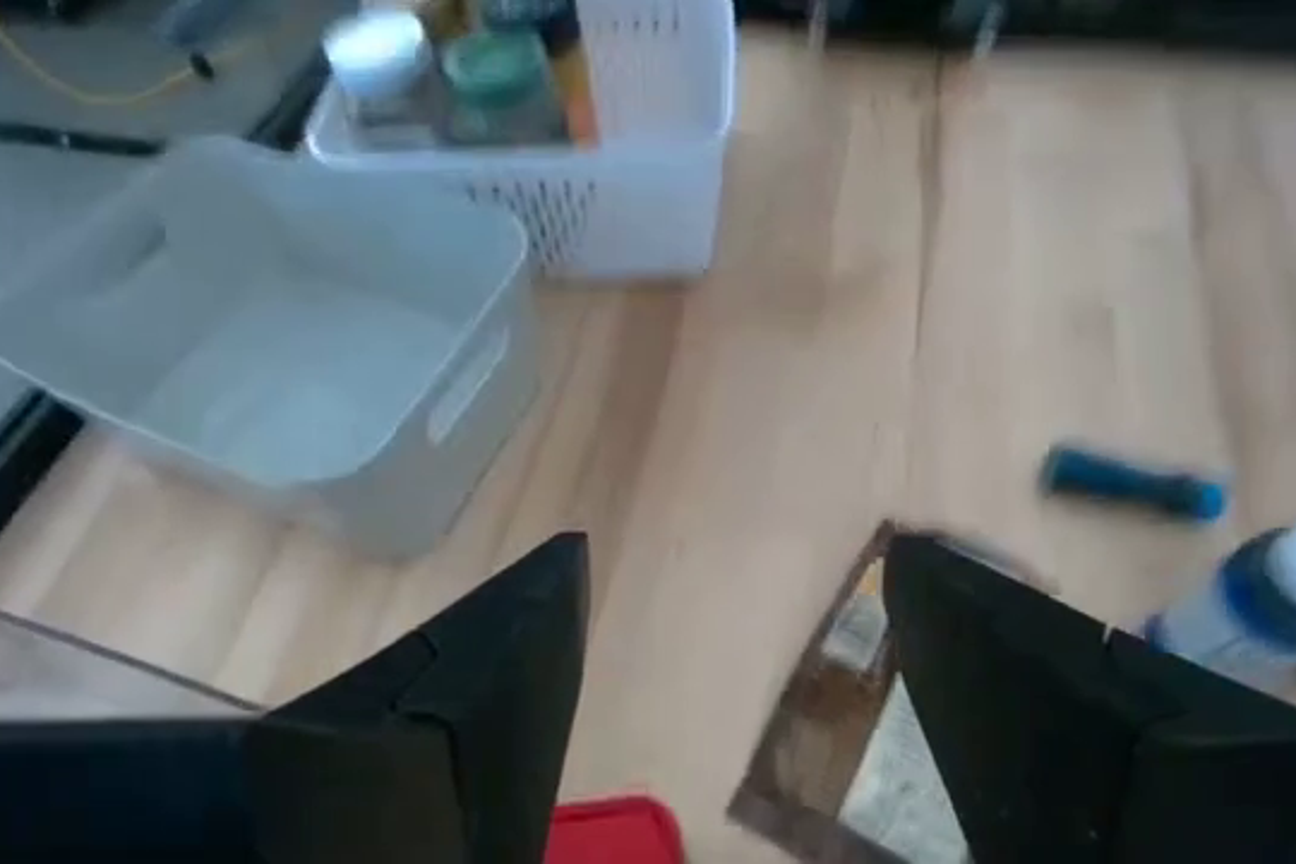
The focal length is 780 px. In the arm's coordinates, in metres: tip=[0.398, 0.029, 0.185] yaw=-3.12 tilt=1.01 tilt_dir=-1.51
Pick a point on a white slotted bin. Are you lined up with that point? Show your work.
White slotted bin: pixel (272, 313)
Going straight down, the gripper lands at: (736, 842)
Offset right in the image ≈ -0.232 m
Offset up in the image ≈ 0.248 m
Image right, in the arm's axes = (cos(yaw), sin(yaw)) = (cos(-3.12), sin(-3.12)) = (-1.000, -0.022)
Image up, in the arm's axes = (-sin(yaw), cos(yaw)) = (0.022, -1.000)
Move = offset right × image right + offset up × image up = -0.232 × (-1.000, -0.022) + 0.248 × (0.022, -1.000) = (0.237, -0.243) m
Goal = tip + move = (0.398, 0.029) + (0.237, -0.243) = (0.635, -0.214) m
Distance to move = √(0.237² + (-0.243)²) = 0.339 m
Lined up (within 0.02 m)? 0.339 ≥ 0.02, so no
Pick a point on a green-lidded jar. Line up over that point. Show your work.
Green-lidded jar: pixel (507, 109)
Going straight down, the gripper lands at: (736, 842)
Offset right in the image ≈ -0.085 m
Offset up in the image ≈ 0.260 m
Image right, in the arm's axes = (cos(yaw), sin(yaw)) = (cos(-3.12), sin(-3.12)) = (-1.000, -0.022)
Image up, in the arm's axes = (-sin(yaw), cos(yaw)) = (0.022, -1.000)
Move = offset right × image right + offset up × image up = -0.085 × (-1.000, -0.022) + 0.260 × (0.022, -1.000) = (0.091, -0.258) m
Goal = tip + move = (0.398, 0.029) + (0.091, -0.258) = (0.489, -0.229) m
Distance to move = √(0.091² + (-0.258)²) = 0.274 m
Lined up before the move (within 0.02 m)? 0.274 ≥ 0.02, so no
